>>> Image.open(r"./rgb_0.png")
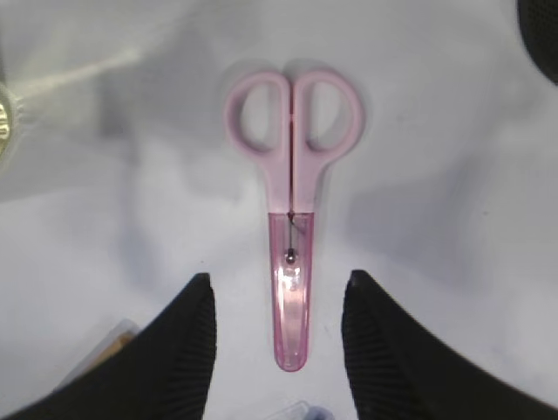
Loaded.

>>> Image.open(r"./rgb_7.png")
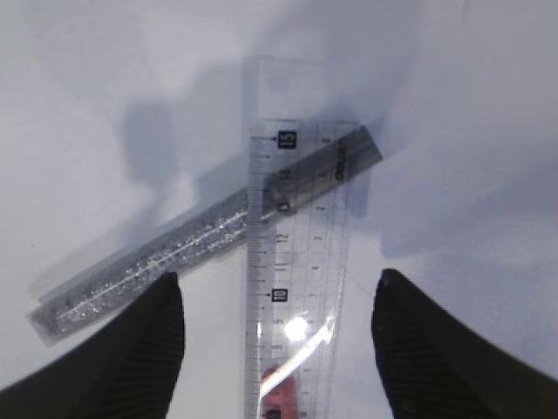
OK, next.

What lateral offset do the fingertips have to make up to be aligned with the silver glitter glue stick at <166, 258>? Left by 1.4in
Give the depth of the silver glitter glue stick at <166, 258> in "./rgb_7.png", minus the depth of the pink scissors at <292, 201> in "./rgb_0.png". -1.3in
